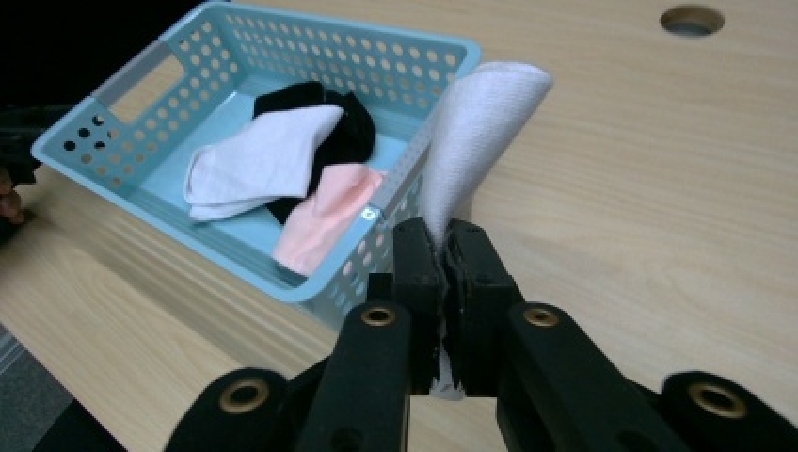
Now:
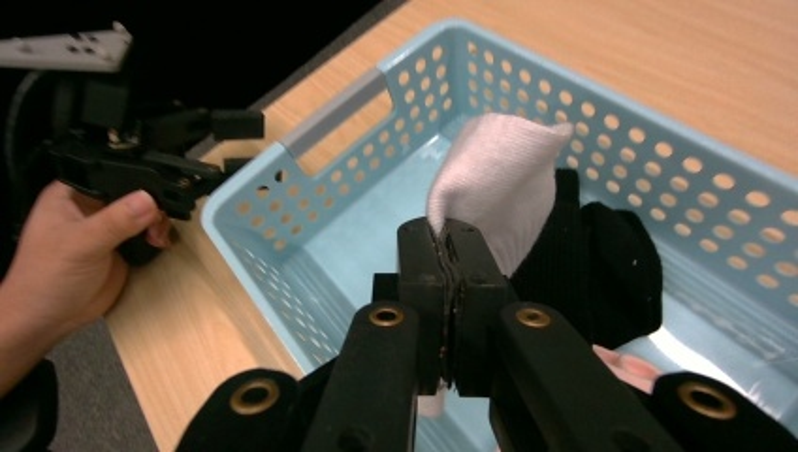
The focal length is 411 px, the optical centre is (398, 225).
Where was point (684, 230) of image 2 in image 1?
[379, 91]
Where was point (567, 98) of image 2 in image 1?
[286, 29]
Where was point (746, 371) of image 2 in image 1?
hidden
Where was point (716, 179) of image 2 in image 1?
[364, 44]
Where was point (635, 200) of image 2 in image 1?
[351, 84]
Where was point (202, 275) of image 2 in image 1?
[57, 232]
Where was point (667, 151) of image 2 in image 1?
[339, 38]
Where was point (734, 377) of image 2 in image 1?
hidden
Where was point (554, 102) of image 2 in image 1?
[282, 35]
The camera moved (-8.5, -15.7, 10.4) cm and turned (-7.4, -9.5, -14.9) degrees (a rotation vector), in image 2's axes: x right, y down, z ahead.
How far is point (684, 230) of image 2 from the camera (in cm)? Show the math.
Same point in image 1: (379, 91)
Lens distortion: small
Corrected for the turn = (379, 91) rotated by (7.4, 9.5, 14.9) degrees = (492, 36)
Disparity in y = 36 - 230 = -194 px
Pixels from centre = 36 - 225 = -189 px
Depth = (focal length * move down - pixels from centre * move ahead) / disparity = (411 * (-15.7) - (-189) * 10.4) / (-194) = (-6452.7 - (-1965.6)) / (-194) = -4487.1 / (-194) = 23.1 cm
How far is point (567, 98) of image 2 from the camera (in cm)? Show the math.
Same point in image 1: (286, 29)
Lens distortion: small
Corrected for the turn = (286, 29) rotated by (7.4, 9.5, 14.9) degrees = (414, -50)
Disparity in x = 414 - 567 = -153 px
Pixels from centre = 414 - 398 = 16 px
Depth = (focal length * move right - pixels from centre * move ahead) / disparity = (411 * (-8.5) - 16 * 10.4) / (-153) = (-3493.5 - 166.4) / (-153) = -3659.9 / (-153) = 23.9 cm
